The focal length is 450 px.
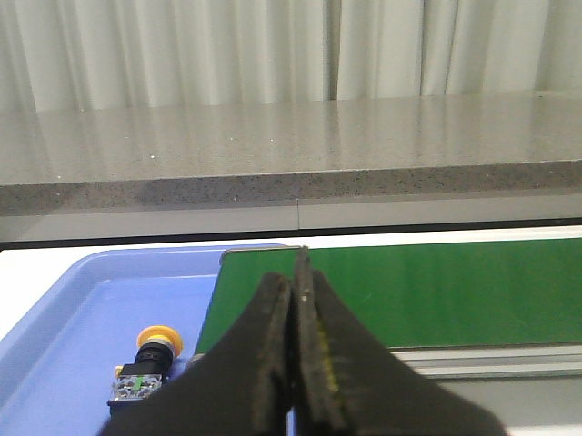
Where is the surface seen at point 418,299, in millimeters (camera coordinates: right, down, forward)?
(100, 78, 354)

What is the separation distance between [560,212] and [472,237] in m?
0.130

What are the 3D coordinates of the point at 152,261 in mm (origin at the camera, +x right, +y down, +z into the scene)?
(-156, 69, 504)

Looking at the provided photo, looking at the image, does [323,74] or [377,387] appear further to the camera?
[323,74]

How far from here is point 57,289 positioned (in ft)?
1.439

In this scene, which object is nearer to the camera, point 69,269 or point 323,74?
point 69,269

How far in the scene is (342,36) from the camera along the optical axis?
1.009 meters

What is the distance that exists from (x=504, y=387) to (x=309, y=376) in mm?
304

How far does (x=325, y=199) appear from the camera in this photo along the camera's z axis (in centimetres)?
58.6

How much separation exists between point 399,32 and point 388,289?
2.618 ft

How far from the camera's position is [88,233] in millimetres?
595

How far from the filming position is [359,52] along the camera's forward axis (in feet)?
3.351

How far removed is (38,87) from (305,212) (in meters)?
0.787

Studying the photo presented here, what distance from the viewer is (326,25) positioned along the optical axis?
1.001 m

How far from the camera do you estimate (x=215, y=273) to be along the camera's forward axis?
508 mm

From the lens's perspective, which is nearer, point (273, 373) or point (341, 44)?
point (273, 373)

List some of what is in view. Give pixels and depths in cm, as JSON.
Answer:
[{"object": "green conveyor belt", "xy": [400, 291], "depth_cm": 36.6}, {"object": "blue tray", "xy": [83, 310], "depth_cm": 45.5}, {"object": "button", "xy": [146, 362], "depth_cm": 35.1}]

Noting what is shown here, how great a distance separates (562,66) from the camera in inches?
41.89
